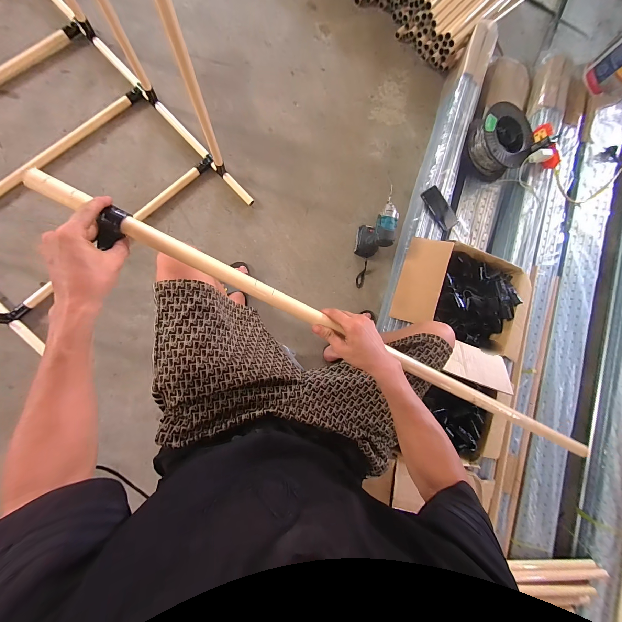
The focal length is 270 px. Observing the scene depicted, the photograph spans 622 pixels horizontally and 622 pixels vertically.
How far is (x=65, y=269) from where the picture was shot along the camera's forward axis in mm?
322

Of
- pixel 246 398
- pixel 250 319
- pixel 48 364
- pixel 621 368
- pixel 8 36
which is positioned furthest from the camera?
pixel 621 368

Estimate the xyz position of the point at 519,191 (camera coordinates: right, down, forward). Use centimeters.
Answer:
(81.6, -46.9, 105.5)

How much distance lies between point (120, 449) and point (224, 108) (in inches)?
50.23

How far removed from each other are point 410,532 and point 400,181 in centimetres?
115.0

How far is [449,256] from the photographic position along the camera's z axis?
2.893 ft

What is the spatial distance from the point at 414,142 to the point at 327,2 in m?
0.703

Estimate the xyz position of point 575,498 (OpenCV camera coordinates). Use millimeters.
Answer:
(1103, 782, 1125)

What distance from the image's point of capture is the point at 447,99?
1069 mm

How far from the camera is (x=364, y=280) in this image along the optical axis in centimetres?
108.1

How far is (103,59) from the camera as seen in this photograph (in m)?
0.960

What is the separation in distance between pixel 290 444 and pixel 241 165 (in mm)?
1011

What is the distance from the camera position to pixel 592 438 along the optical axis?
1174 millimetres

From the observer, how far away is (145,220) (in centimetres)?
95.1

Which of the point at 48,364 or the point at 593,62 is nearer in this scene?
the point at 48,364

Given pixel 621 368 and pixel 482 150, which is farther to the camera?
pixel 621 368

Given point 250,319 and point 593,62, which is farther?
point 593,62

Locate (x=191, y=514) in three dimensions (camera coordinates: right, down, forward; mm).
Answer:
(-124, 212, 280)

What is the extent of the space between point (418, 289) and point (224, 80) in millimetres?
1082

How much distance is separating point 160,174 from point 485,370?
1.297 metres

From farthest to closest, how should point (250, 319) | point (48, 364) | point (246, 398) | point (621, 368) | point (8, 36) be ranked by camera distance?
point (621, 368), point (8, 36), point (250, 319), point (246, 398), point (48, 364)

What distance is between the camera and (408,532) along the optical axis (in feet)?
0.988

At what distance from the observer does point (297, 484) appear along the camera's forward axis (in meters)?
0.370
